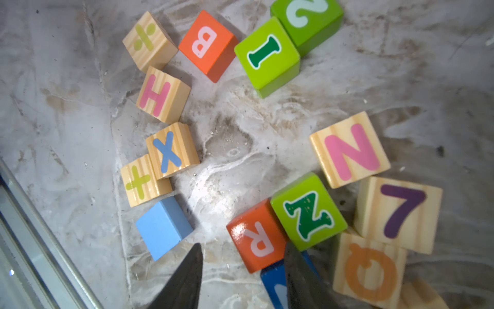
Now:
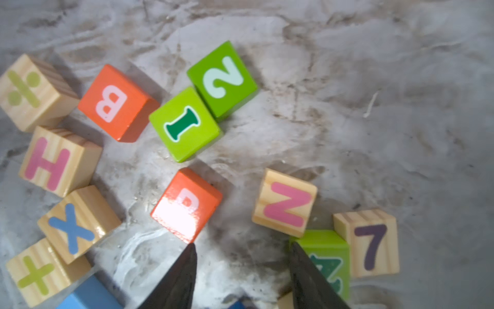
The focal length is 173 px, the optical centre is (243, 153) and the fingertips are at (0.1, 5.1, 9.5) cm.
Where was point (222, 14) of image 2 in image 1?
out of view
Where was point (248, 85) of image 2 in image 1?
[333, 11]
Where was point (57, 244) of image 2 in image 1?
[154, 161]
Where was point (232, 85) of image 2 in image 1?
[315, 13]
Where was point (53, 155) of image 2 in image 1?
[158, 88]
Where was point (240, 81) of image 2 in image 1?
[324, 8]
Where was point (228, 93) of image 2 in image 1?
[311, 21]
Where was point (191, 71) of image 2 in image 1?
[274, 4]
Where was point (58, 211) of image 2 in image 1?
[161, 135]
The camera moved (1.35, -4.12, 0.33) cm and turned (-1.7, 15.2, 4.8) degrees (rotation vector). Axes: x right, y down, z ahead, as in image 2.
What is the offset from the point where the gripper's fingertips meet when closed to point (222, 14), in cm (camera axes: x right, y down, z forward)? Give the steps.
In image 1: out of view, so can't triangulate
Depth by eye ≈ 10.9 cm
Right of the camera ≈ -1.3 cm
Down from the camera ≈ -8.2 cm
From the fingertips = (right, down, depth) - fingertips = (-1.3, -8.2, 10.9) - (0.1, 5.1, 9.5) = (-1.4, -13.3, 1.4) cm
Would the fingertips close on that exact spot? no
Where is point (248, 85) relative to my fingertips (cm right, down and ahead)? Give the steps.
In image 1: (333, 11)
Lens distortion: small
Without the rotation = (333, 11) rotated by (1.7, -15.2, -4.8) degrees = (271, 10)
Parallax in y = 10 - 85 = -75 px
Pixels from centre = 10 - 153 = -143 px
Depth = (focal length × move down - pixels from centre × move ahead) / parallax = (173 × (-4.12) - (-143) × 0.33) / (-75) = (-712.76 - (-47.19)) / (-75) = -665.57 / (-75) = 8.9 cm
Right of the camera ≈ 0.3 cm
Down from the camera ≈ -3.2 cm
From the fingertips = (right, down, depth) - fingertips = (0.3, -3.2, 8.9) - (0.1, 5.1, 9.5) = (0.2, -8.3, -0.6) cm
Would the fingertips close on that exact spot? no
